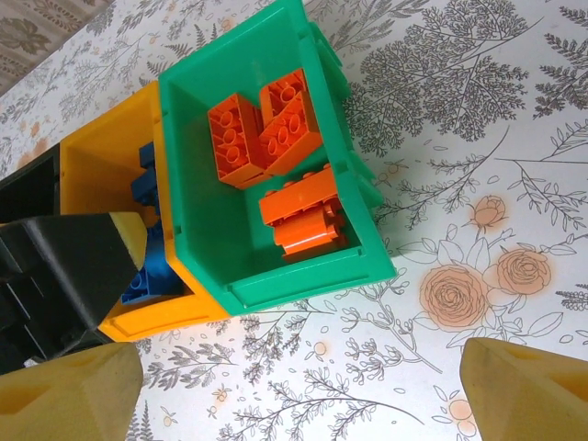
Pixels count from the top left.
Q1. In gripper-forward terms, how far away is the blue lego @ x=156, y=280 from the tips in centimetres?
A1. 17.0

Q2. In the approach direction, what's the distance between the fingertips and the yellow-orange bin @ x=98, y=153 in centimetres?
A2. 24.8

Q3. Is the target, the blue lego @ x=156, y=280, left or right of where the fingers are?
A3. left

Q4. Based on this wrist cam shot, is the yellow-orange bin left of where the TCP is now?
A4. yes

